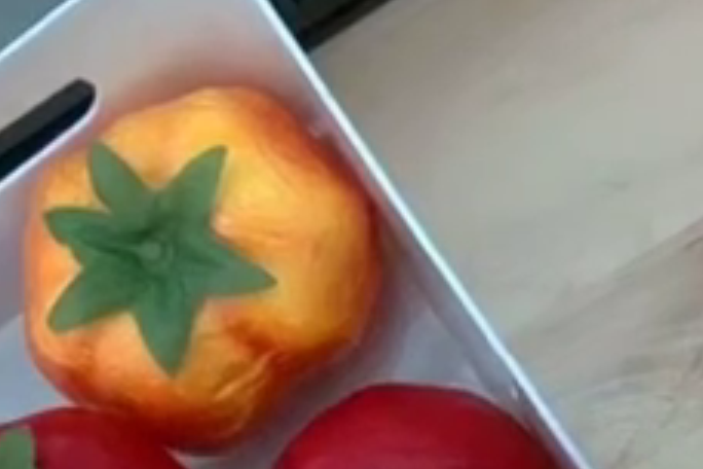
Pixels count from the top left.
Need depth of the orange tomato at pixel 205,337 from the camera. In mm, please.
196 mm
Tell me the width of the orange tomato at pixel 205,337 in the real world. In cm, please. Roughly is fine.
7 cm
